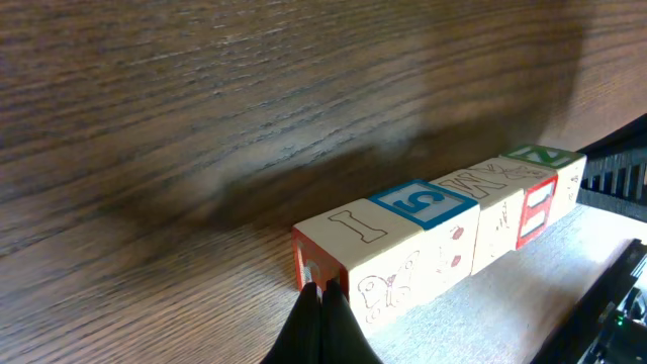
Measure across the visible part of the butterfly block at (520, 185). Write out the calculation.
Real size ≈ 3.8 cm
Endpoints: (503, 158), (546, 225)
Apparent size = √((546 - 503)² + (225 - 158)²) = 80 px
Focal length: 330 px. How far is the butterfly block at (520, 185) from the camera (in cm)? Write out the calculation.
Distance = focal length · real size / apparent size = 330 · 3.8 / 80 = 15.7 cm
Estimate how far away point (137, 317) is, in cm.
8.7
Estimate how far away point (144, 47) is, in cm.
7.0
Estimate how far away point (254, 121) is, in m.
0.090
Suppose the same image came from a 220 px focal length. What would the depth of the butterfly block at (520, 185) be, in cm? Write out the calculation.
Distance = focal length · real size / apparent size = 220 · 3.8 / 80 = 10.4 cm
